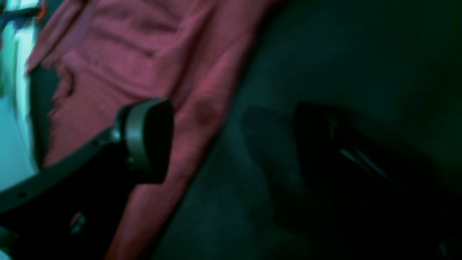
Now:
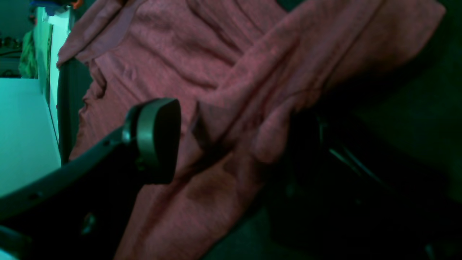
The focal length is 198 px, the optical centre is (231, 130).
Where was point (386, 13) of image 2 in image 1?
out of view
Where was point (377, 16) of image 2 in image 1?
out of view
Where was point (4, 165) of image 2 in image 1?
out of view
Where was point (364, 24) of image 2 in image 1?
out of view
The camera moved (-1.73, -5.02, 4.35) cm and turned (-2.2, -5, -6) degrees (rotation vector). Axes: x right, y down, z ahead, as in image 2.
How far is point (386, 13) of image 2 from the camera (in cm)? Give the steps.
Match in image 1: out of view, so can't triangulate
Depth: about 6.4 cm
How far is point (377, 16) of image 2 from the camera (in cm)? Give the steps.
Match in image 1: out of view, so can't triangulate
Depth: about 6.5 cm
